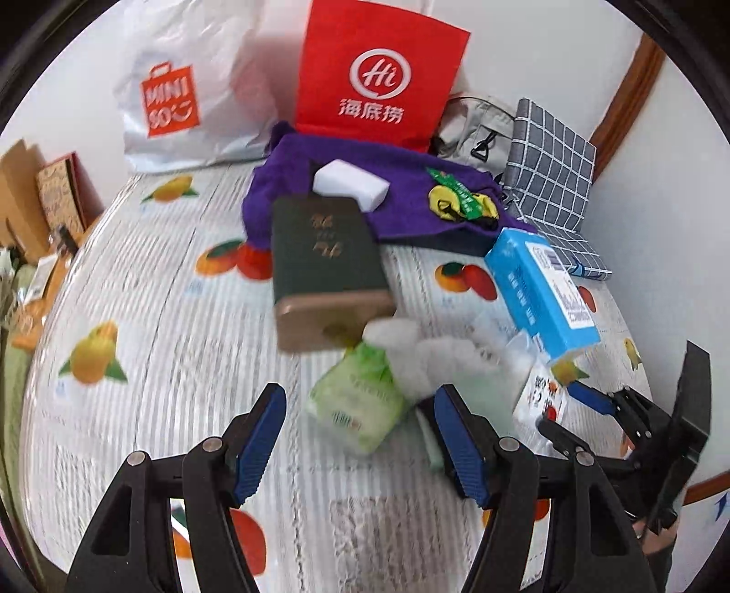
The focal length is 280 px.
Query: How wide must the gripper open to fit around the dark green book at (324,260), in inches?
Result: 3.0 inches
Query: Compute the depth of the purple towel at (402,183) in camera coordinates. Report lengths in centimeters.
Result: 37.8 centimeters
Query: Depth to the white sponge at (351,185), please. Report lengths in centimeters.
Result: 29.7 centimeters
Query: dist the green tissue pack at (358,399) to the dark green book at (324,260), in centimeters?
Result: 9.5 centimeters
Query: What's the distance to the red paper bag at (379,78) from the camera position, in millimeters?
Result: 291 millimeters
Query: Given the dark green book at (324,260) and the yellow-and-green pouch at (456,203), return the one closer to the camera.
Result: the dark green book
